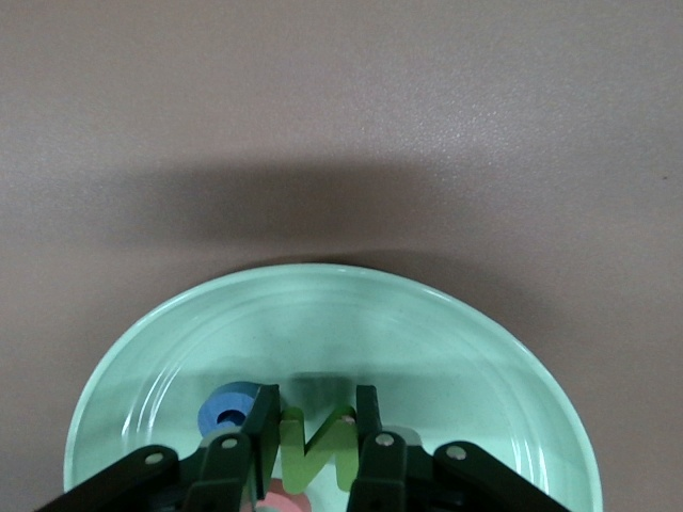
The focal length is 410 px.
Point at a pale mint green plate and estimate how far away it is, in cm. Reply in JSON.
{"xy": [312, 330], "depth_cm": 15.5}
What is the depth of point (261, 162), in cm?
14.9
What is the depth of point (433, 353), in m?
0.152
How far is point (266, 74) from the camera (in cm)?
14.2
